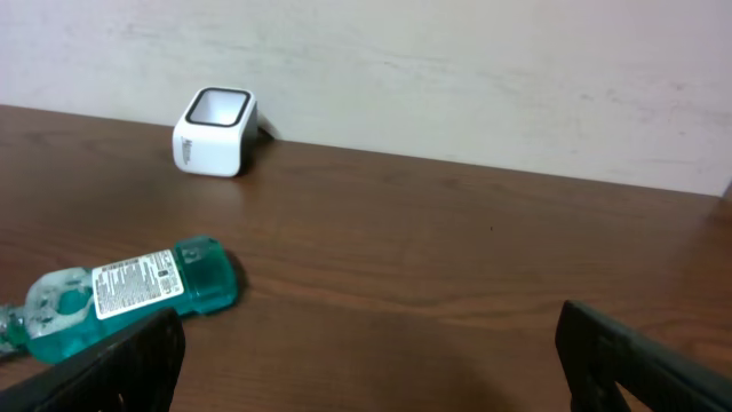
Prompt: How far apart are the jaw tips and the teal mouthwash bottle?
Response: 24.8 cm

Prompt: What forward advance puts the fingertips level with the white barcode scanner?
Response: 38.6 cm

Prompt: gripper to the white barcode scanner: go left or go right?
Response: left

